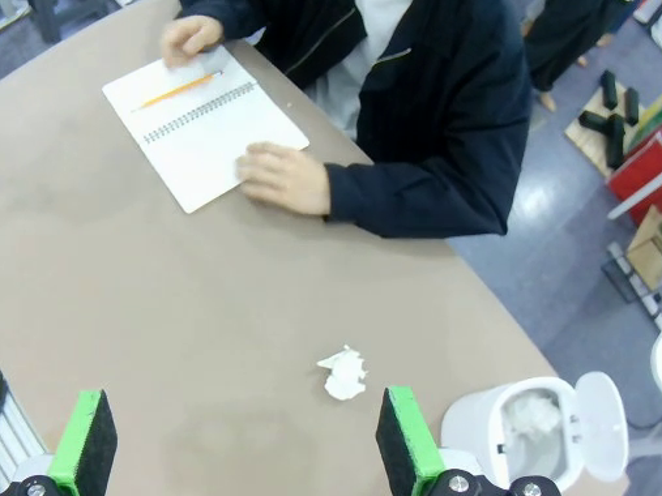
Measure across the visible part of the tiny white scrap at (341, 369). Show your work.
Actual size: about 5.7 cm
Edges: (333, 355), (356, 394)
Size in pixels = sqrt((356 - 333)^2 + (394 - 355)^2) = 45 px
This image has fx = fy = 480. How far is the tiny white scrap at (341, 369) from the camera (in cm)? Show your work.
Distance = focal length * actual size / size in pixels = 480 * 5.7 / 45 = 60.8 cm
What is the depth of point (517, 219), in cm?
171.8
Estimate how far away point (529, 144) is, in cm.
183.9
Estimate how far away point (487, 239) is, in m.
1.679
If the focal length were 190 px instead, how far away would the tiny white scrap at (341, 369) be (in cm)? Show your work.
Distance = focal length * actual size / size in pixels = 190 * 5.7 / 45 = 24.1 cm
